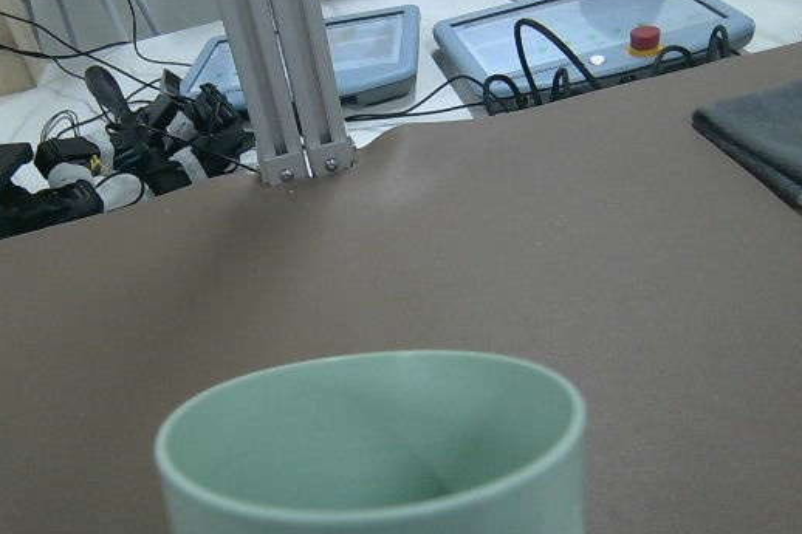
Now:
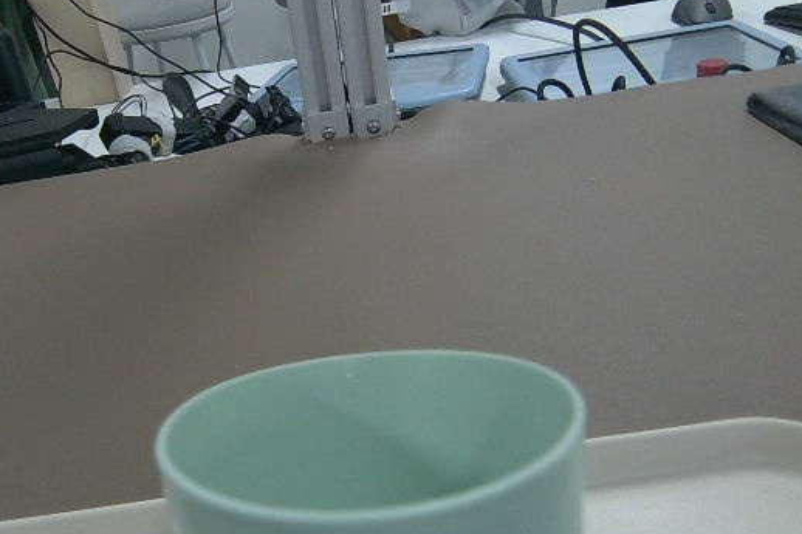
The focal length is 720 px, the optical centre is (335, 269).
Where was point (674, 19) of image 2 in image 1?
out of view
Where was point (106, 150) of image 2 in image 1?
[45, 182]
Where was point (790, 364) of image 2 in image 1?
[762, 451]
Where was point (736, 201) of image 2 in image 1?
[693, 247]
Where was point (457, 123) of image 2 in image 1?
[413, 150]
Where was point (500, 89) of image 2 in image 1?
[437, 57]
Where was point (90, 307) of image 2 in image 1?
[84, 420]
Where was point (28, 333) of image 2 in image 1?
[27, 459]
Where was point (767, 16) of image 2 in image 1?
out of view
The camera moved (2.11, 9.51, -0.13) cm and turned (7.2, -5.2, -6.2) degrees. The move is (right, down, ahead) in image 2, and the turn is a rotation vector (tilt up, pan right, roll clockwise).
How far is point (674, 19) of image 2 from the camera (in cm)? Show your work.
In image 1: out of view, so can't triangulate
Depth ~ 105.3 cm
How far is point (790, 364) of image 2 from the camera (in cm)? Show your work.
In image 1: (762, 451)
Lens distortion: small
With the camera's turn undone = (762, 451) rotated by (-7.2, 5.2, 6.2) degrees = (848, 621)
Parallax in y = 621 - 364 = 257 px
Pixels from centre = 621 - 269 = 352 px
Depth = (focal length * move down - pixels from centre * move ahead) / parallax = (720 * 9.51 - 352 * (-0.13)) / 257 = (6847.2 - (-45.76)) / 257 = 6892.96 / 257 = 26.8 cm
